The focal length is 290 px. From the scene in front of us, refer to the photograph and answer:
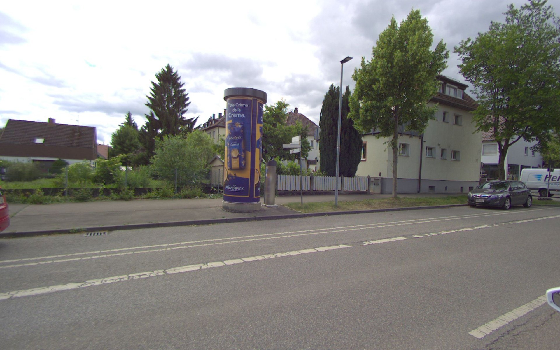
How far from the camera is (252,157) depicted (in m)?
10.3

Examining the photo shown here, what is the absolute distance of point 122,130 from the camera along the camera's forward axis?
7785 cm

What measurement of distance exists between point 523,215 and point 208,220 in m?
12.2

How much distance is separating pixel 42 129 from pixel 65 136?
314cm

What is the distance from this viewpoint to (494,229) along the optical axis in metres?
8.05

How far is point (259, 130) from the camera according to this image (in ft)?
35.0

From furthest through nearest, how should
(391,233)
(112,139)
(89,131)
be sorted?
(112,139)
(89,131)
(391,233)

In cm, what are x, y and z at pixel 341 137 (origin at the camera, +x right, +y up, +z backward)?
(354, 230, -1728)

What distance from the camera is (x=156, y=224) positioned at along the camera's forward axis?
7898 millimetres

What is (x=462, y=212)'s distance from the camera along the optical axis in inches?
475

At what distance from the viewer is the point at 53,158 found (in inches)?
1716

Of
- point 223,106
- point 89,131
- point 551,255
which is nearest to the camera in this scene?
point 551,255

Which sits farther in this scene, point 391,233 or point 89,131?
point 89,131

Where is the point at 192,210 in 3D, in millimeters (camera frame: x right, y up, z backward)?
(-2949, -1043, -9450)

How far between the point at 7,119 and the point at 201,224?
176 ft

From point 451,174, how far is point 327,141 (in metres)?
13.2

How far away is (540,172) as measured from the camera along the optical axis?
27633 millimetres

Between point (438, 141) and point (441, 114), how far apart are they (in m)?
2.43

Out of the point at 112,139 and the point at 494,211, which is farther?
the point at 112,139

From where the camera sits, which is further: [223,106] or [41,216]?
[223,106]

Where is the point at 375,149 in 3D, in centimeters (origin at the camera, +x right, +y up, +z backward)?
(663, 190, -2037)

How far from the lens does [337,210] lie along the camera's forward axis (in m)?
11.5

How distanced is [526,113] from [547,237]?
16.4 m
